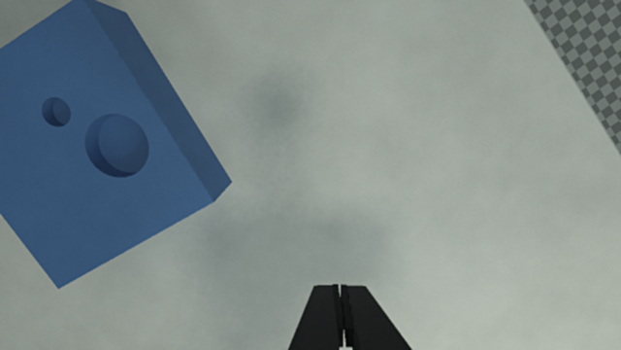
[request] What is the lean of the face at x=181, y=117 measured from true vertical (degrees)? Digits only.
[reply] 0
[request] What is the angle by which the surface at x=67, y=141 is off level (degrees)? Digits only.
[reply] 0
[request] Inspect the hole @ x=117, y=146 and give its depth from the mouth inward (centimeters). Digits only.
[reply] 1.2
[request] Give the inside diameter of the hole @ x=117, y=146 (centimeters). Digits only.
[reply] 3.3
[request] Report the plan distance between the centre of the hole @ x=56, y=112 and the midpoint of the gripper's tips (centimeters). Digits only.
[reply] 15.4
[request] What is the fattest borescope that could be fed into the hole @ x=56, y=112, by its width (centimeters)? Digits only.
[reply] 1.5
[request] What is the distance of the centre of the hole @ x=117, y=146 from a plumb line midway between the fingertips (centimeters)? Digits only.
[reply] 12.1
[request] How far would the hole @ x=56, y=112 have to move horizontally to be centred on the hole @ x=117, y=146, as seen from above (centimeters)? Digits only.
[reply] 3.4
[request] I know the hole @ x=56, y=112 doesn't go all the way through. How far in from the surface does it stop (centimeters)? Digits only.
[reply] 0.9
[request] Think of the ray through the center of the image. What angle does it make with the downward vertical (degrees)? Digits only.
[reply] 13
